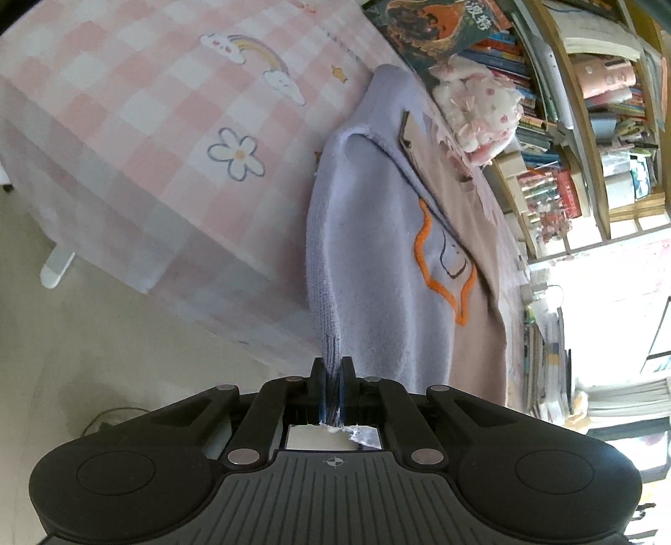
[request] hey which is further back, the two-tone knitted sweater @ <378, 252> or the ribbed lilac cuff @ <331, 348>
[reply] two-tone knitted sweater
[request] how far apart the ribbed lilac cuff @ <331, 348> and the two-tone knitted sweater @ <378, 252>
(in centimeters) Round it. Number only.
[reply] 10
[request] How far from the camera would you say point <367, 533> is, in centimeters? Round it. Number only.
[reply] 4
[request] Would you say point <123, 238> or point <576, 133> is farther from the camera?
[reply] point <576, 133>
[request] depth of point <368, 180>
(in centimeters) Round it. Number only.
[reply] 24
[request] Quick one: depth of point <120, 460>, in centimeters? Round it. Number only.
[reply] 5
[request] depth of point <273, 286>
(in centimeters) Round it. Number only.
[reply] 18
